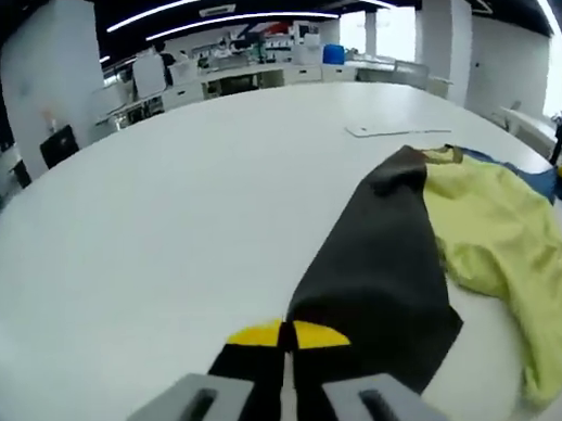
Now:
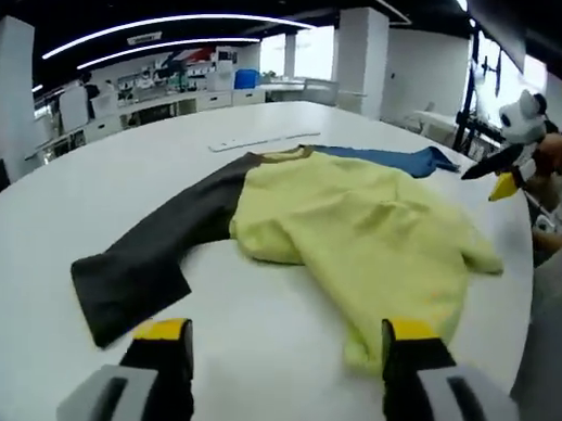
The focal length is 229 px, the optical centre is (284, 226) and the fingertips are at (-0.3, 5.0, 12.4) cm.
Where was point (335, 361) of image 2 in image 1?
[519, 396]
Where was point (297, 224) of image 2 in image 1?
[500, 254]
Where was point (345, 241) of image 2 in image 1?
[527, 279]
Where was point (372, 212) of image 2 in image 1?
[543, 250]
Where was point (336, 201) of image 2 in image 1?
[521, 231]
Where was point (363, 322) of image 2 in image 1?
[544, 365]
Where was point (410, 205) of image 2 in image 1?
[561, 246]
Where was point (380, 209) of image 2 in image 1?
[547, 249]
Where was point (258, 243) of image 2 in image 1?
[466, 268]
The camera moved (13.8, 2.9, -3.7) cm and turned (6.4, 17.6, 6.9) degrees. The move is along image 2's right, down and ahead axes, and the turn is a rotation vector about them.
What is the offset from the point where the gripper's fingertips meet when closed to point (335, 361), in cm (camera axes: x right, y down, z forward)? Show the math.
In image 1: (519, 396)
Lens distortion: too large to triangulate
Depth by eye ~ 13.2 cm
Right of the camera ~ 3.4 cm
Down from the camera ~ 9.1 cm
Offset = (right, down, depth) - fingertips = (3.4, 9.1, 13.2) - (-0.3, 5.0, 12.4) = (3.7, 4.1, 0.8) cm
Between the fingers? no
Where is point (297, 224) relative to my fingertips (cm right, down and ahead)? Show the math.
In image 1: (500, 254)
Lens distortion: too large to triangulate
Depth by eye ~ 21.8 cm
Right of the camera = (x - centre x) * depth / focal length = (297 - 284) * 21.8 / 229 = 1.2 cm
Down from the camera = (y - centre y) * depth / focal length = (224 - 226) * 21.8 / 229 = -0.2 cm
Offset = (right, down, depth) - fingertips = (1.2, -0.2, 21.8) - (-0.3, 5.0, 12.4) = (1.5, -5.2, 9.4) cm
Between the fingers? no
